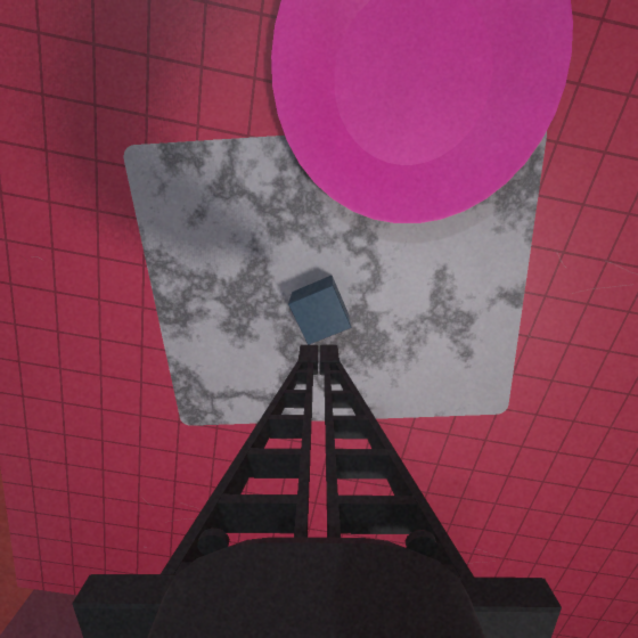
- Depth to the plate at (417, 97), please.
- about 26.1 cm
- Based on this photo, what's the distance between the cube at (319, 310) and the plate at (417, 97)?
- about 17.5 cm
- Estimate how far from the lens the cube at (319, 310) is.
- about 28.0 cm
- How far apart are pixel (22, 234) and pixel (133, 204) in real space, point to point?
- about 10.4 cm
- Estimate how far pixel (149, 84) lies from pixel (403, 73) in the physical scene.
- about 19.0 cm
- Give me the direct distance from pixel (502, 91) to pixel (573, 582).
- about 55.1 cm
